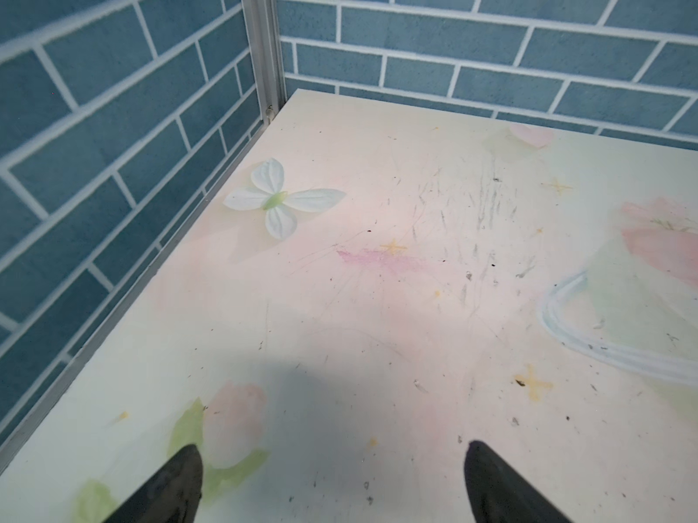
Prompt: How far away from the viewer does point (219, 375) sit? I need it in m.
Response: 0.189 m.

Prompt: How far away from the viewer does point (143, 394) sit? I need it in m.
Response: 0.178 m.

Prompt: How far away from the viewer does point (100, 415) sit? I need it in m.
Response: 0.169 m.

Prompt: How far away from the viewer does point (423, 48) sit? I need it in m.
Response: 0.394 m.

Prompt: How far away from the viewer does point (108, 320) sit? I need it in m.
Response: 0.260 m.

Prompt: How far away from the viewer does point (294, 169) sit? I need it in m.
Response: 0.330 m.

